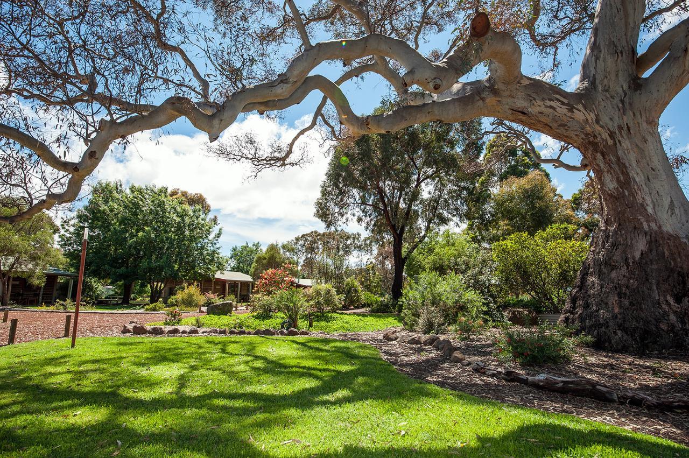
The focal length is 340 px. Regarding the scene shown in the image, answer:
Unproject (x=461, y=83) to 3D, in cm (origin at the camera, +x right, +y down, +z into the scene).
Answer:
(220, -274, 644)

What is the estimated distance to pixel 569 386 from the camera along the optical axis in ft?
13.7

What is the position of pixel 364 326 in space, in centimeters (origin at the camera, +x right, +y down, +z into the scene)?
(74, 358, 1255)

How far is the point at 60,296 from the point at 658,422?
37.3m

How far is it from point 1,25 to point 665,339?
10.5 metres

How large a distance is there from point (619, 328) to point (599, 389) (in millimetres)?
2886

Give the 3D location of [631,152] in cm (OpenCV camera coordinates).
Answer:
(493, -131, 587)

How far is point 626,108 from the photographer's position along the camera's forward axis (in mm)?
5934

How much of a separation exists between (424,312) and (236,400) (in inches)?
275

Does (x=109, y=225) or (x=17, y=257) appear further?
(x=109, y=225)

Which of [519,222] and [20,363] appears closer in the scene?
[20,363]

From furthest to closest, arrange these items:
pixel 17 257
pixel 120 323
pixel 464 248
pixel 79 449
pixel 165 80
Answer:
pixel 17 257 → pixel 464 248 → pixel 120 323 → pixel 165 80 → pixel 79 449

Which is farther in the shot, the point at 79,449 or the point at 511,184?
the point at 511,184

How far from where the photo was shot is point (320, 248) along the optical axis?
136 feet

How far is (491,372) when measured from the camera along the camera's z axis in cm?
514

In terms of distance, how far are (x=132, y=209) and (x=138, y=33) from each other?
25318mm

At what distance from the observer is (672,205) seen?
5930 mm

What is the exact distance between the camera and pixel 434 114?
611 cm

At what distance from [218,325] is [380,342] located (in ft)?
19.5

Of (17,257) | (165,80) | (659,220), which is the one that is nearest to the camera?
(165,80)

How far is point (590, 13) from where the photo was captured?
8656 mm

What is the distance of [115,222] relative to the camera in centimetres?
2550

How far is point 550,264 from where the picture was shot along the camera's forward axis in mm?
11469
